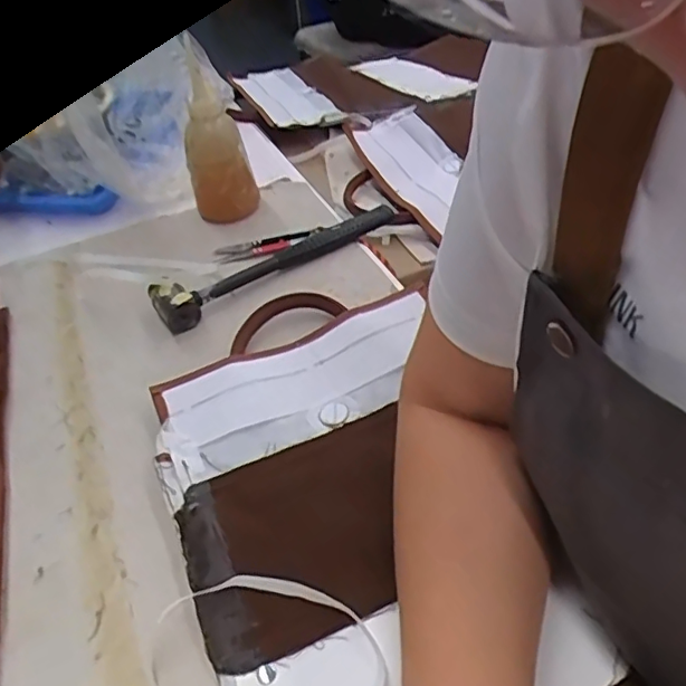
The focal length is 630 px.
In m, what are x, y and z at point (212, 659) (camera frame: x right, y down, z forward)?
(-0.069, 0.169, 0.334)

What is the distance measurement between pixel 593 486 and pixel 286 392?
0.876 feet

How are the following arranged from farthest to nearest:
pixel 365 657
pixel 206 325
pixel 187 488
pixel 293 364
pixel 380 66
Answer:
pixel 380 66 > pixel 206 325 > pixel 293 364 > pixel 187 488 > pixel 365 657

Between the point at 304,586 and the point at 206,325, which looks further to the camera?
the point at 206,325

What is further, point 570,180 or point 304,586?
point 304,586

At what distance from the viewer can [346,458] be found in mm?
412

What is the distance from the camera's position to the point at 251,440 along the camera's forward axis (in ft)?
1.41

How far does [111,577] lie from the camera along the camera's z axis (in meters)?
0.38

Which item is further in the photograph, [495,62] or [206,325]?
[206,325]

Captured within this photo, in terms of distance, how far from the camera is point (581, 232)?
228mm

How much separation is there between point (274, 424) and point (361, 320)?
0.11 m

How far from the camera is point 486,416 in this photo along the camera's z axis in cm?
33.2

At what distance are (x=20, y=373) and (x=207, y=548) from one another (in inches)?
9.13

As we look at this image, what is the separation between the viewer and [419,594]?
31.0 cm

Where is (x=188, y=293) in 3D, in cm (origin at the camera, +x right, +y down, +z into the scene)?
(-13.2, -4.2, 53.5)

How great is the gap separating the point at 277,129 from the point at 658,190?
2.091 feet

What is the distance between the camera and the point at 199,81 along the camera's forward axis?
22.78 inches

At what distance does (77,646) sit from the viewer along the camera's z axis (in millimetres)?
353

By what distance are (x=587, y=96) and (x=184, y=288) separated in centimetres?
39.7

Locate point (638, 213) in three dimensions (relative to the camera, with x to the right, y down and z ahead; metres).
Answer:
(0.099, -0.043, 0.211)

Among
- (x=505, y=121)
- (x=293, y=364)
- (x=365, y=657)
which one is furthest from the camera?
(x=293, y=364)

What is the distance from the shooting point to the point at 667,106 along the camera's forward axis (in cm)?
20.0

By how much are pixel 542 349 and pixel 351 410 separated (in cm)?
20.9
